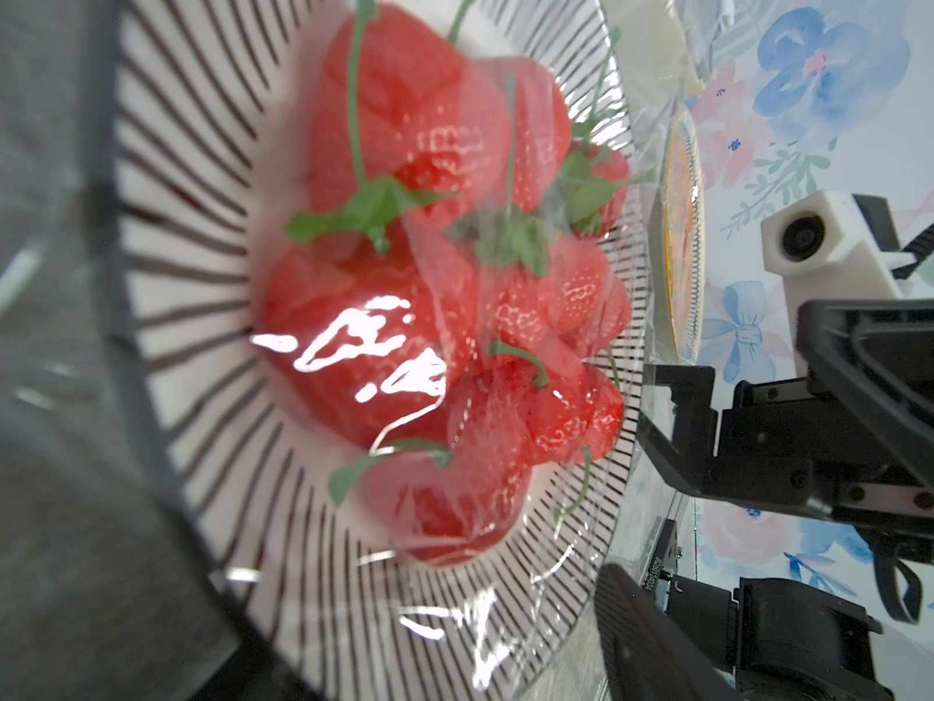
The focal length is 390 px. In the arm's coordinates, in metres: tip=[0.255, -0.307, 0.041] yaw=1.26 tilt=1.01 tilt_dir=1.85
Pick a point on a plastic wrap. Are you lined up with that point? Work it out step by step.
Plastic wrap: pixel (380, 273)
Going straight down, the gripper lands at: (443, 568)
Gap right in the image ≈ -0.030 m
Gap up in the image ≈ 0.064 m
Image right, in the arm's axes = (cos(yaw), sin(yaw)) = (cos(1.26), sin(1.26)) = (0.306, 0.952)
Image up, in the arm's axes = (-sin(yaw), cos(yaw)) = (-0.952, 0.306)
Move = gap right × image right + gap up × image up = -0.030 × (0.306, 0.952) + 0.064 × (-0.952, 0.306) = (-0.070, -0.009) m
Goal = tip + move = (0.255, -0.307) + (-0.070, -0.009) = (0.185, -0.316) m
Length of the move = √((-0.070)² + (-0.009)²) = 0.071 m
Lined up (within 0.02 m)? 0.071 ≥ 0.02, so no
